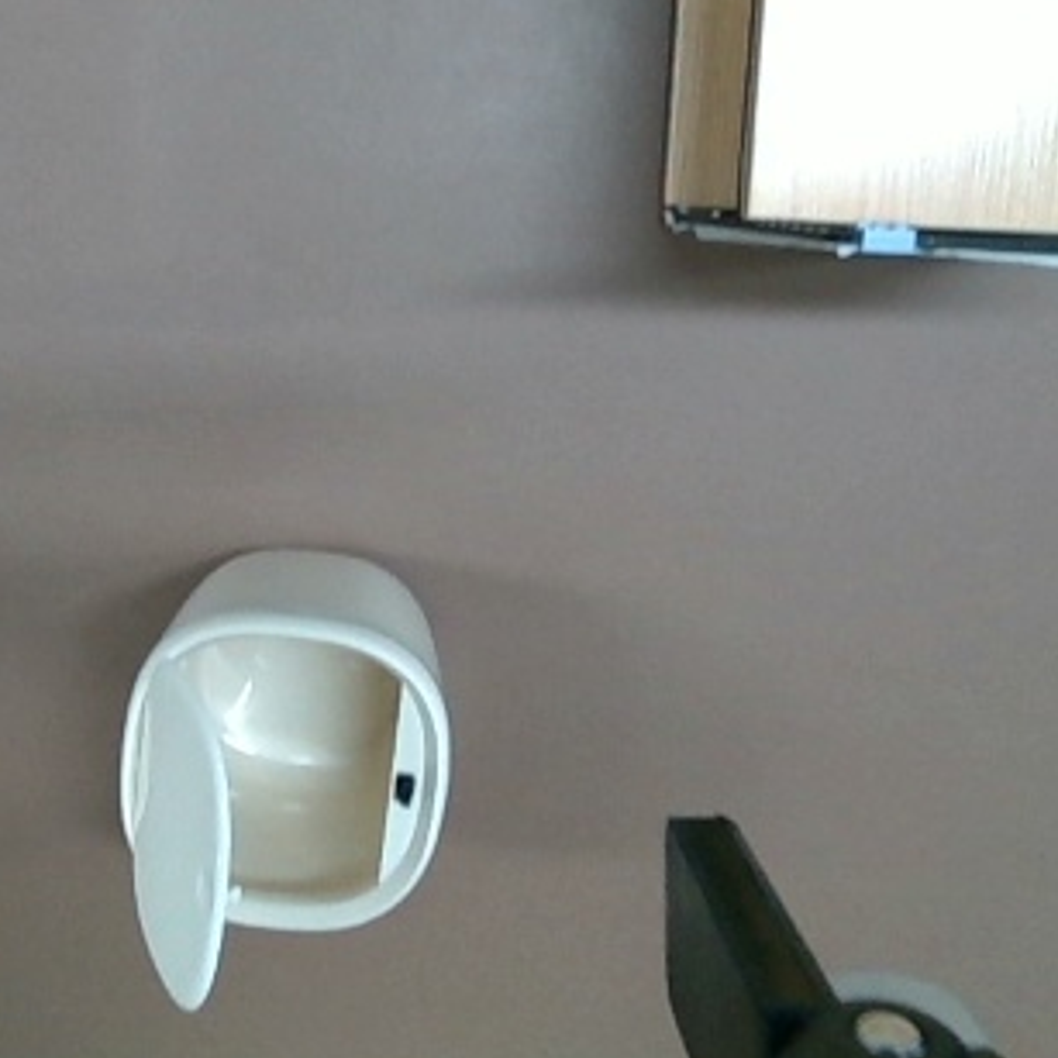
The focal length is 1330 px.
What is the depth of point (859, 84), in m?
0.480
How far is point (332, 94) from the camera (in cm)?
62.8
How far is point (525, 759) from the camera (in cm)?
66.8
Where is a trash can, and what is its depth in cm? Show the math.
Pixel: (329, 742)
Opposite edges: (117, 799), (449, 741)
Apparent size = √((449 − 117)² + (799 − 741)²) = 337 px
Physical size ≈ 13.9 cm
Distance = focal length × physical size / apparent size = 1330 × 13.9 / 337 = 54.9 cm
